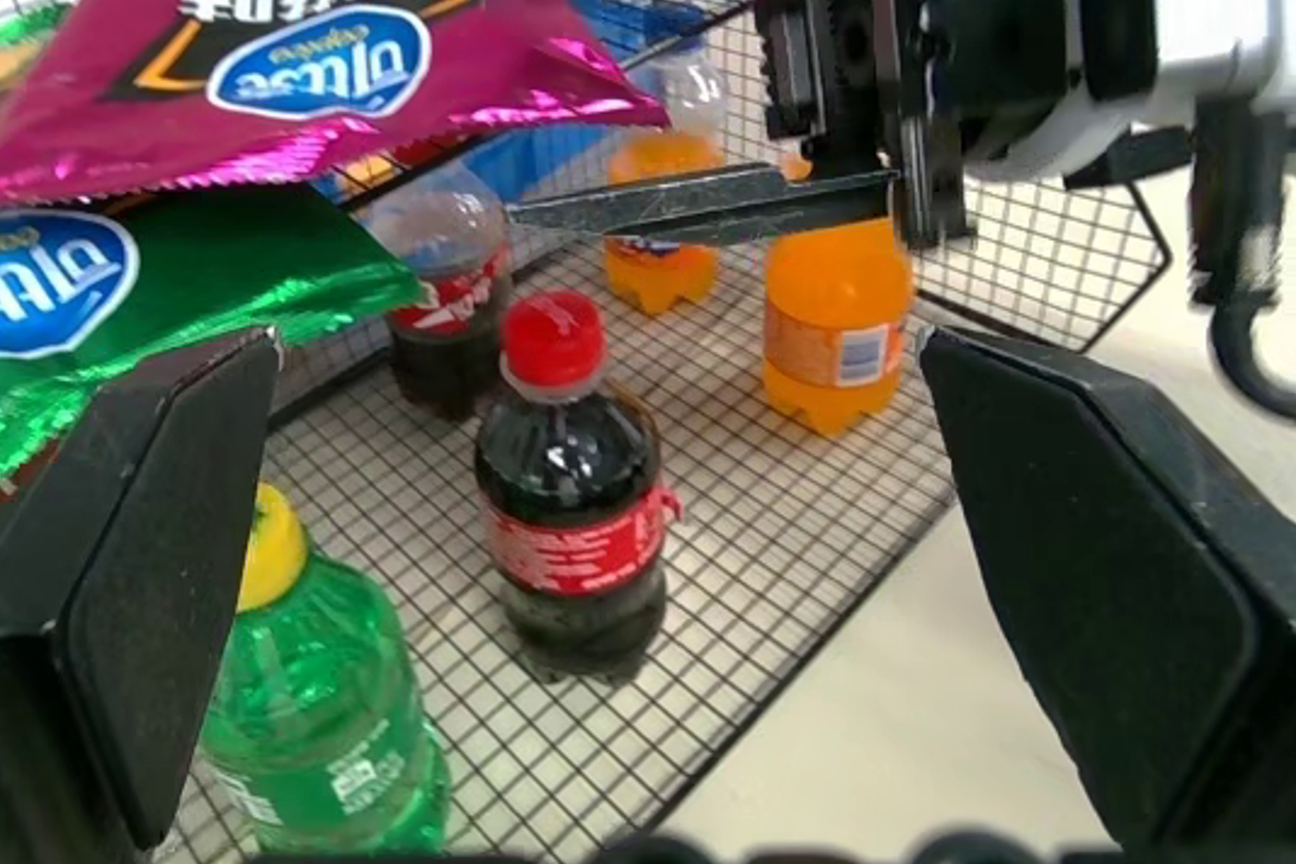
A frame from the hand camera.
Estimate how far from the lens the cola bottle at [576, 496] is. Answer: 291 millimeters.
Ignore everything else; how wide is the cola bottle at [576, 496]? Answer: 56 millimeters.
